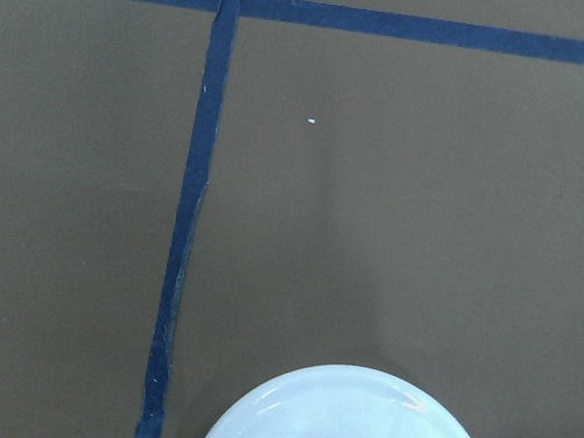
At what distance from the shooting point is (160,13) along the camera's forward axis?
0.716ft

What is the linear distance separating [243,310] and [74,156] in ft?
0.292

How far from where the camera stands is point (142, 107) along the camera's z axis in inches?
8.43

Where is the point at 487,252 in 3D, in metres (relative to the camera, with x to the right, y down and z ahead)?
(0.073, 0.012, 0.201)

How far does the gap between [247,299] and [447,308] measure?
74 millimetres

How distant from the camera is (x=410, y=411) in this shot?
188 mm

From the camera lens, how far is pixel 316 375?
19.1 centimetres

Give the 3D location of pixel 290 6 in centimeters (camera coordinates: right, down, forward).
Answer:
(0.0, -8.5, 21.6)

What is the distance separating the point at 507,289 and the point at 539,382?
3.5 centimetres

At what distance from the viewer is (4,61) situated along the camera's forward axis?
8.63 inches

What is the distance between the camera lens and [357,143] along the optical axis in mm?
208

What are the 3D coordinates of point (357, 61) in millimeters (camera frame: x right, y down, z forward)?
(26, -62, 212)

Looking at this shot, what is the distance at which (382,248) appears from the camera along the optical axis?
0.203 m

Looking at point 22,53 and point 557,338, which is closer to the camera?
point 557,338

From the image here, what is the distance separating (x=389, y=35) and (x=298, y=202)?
75mm

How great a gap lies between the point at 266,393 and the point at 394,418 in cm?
4.6

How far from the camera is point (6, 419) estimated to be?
0.204 metres

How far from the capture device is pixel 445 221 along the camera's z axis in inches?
7.98

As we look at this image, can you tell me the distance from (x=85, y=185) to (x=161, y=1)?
7.9cm
